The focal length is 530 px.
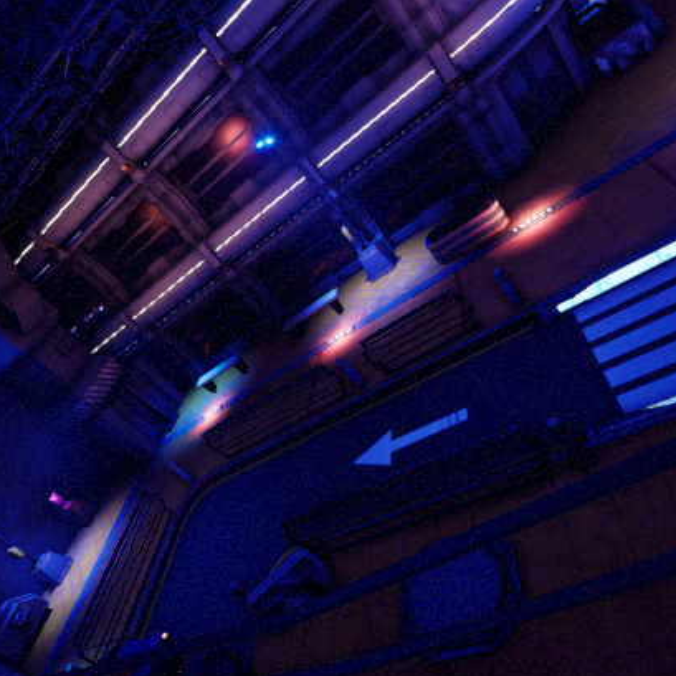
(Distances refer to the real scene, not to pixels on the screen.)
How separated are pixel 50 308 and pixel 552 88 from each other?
65.7 ft

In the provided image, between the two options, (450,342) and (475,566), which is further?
(450,342)

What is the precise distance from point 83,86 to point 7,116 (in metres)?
4.67

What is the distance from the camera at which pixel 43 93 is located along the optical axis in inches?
443

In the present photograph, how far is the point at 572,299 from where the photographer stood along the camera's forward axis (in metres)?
11.8

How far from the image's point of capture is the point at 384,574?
3.57 feet

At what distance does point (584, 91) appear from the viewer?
19422mm

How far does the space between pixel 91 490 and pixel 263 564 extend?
44.3 feet

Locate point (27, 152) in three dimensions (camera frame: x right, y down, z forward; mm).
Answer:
(-9640, -5659, 15884)

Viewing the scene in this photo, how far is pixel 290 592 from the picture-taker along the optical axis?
9529 mm

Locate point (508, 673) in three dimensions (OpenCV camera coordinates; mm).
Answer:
(2183, 4392, 6814)

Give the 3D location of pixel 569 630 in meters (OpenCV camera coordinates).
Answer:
(2.91, 3.76, 6.80)

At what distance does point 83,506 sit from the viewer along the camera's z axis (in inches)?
784

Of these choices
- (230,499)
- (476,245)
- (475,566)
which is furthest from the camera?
(476,245)

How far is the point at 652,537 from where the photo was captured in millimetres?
7114

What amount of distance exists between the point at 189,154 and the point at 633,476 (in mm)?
20245

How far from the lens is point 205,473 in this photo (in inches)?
654

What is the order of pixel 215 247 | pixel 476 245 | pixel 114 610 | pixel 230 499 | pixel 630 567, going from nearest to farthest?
pixel 630 567, pixel 114 610, pixel 230 499, pixel 476 245, pixel 215 247

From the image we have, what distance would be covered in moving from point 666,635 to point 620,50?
18.3m

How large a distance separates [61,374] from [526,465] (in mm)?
17791

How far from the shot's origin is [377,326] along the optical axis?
54.2 ft

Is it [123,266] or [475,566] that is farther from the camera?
[123,266]

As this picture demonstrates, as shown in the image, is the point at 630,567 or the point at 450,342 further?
the point at 450,342
